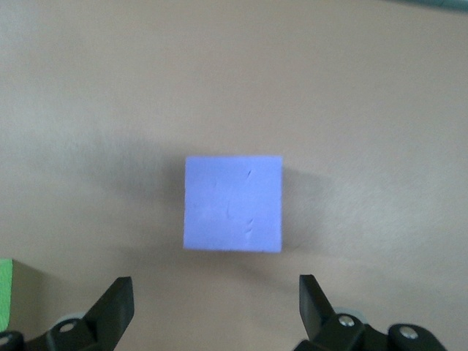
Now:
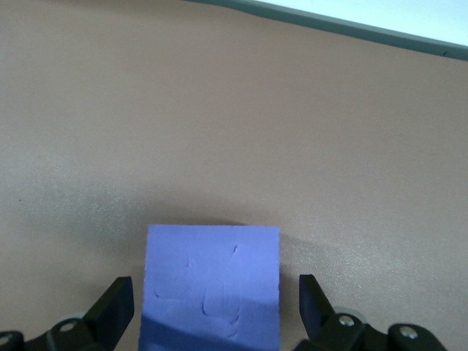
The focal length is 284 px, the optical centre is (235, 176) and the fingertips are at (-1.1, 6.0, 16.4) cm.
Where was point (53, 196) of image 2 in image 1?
[101, 143]
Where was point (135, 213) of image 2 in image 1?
[169, 152]
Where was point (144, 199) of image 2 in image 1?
[175, 141]
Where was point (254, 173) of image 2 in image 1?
[263, 118]
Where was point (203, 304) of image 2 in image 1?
[227, 209]
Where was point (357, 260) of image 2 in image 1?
[345, 187]
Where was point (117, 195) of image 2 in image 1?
[153, 139]
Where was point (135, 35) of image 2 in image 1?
out of view
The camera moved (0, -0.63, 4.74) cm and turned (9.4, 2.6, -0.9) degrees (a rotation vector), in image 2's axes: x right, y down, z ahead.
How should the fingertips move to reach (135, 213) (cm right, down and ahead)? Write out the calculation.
Match in image 1: (169, 152)
Lens distortion: small
With the camera's turn undone = (169, 152) rotated by (-9.4, -2.6, 0.9) degrees = (155, 198)
Parallax in x = 155 - 135 = 20 px
Pixels from centre = 155 - 235 = -80 px
Depth = (focal length * move right - pixels from centre * move ahead) / parallax = (284 * 0 - (-80) * 4.74) / 20 = (0 - (-379.2)) / 20 = 379.2 / 20 = 19.0 cm
Right of the camera = (x - centre x) * depth / focal length = (135 - 235) * 19.0 / 284 = -6.7 cm
Down from the camera = (y - centre y) * depth / focal length = (213 - 176) * 19.0 / 284 = 2.5 cm
Offset = (right, down, depth) - fingertips = (-6.7, 2.5, 19.0) - (-1.1, 6.0, 16.4) = (-5.6, -3.5, 2.6) cm
Would closing now pinch that exact spot? no
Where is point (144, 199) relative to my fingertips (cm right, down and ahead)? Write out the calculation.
Match in image 1: (175, 141)
Lens distortion: small
With the camera's turn undone = (175, 141) rotated by (-9.4, -2.6, 0.9) degrees = (162, 187)
Parallax in x = 162 - 144 = 18 px
Pixels from centre = 162 - 235 = -73 px
Depth = (focal length * move right - pixels from centre * move ahead) / parallax = (284 * 0 - (-73) * 4.74) / 18 = (0 - (-346.02)) / 18 = 346.02 / 18 = 19.2 cm
Right of the camera = (x - centre x) * depth / focal length = (144 - 235) * 19.2 / 284 = -6.2 cm
Down from the camera = (y - centre y) * depth / focal length = (199 - 176) * 19.2 / 284 = 1.6 cm
Offset = (right, down, depth) - fingertips = (-6.2, 1.6, 19.2) - (-1.1, 6.0, 16.4) = (-5.1, -4.4, 2.8) cm
Would closing now pinch that exact spot? no
